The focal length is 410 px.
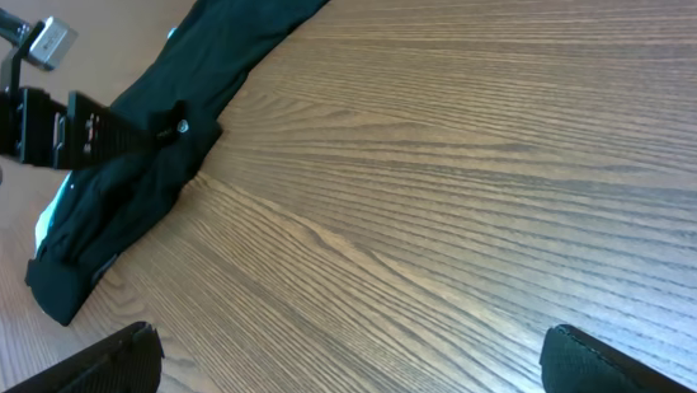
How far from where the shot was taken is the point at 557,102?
1.002 feet

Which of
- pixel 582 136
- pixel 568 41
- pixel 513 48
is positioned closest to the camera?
pixel 582 136

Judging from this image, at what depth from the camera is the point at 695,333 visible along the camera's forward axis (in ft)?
0.69

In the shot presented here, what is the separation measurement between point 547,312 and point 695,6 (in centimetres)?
23.8

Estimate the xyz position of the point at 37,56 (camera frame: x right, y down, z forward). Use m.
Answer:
(-0.271, -0.122, 0.355)

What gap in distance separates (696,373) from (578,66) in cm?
21.5

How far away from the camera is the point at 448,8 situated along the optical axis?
0.41 meters

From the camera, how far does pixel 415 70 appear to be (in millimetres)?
398

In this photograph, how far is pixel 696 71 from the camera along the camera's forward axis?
0.866ft

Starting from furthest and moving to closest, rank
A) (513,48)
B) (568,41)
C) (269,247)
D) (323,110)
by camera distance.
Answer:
(323,110), (269,247), (513,48), (568,41)

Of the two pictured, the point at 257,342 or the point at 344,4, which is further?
the point at 344,4

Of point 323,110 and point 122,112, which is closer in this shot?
point 323,110

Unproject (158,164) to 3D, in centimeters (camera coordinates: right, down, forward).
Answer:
(-24.1, -4.0, 52.1)

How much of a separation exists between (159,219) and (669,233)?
1.658 feet

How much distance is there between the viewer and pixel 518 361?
0.24 meters

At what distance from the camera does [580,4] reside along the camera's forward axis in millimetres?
333

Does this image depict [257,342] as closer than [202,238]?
Yes

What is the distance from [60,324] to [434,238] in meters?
0.51

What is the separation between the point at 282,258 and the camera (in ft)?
1.25

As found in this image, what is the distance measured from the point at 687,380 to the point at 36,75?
38.59 inches

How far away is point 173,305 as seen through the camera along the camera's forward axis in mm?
430

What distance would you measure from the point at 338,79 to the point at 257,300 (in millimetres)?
248

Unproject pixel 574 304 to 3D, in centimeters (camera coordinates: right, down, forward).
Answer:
(13.4, 6.4, 24.3)
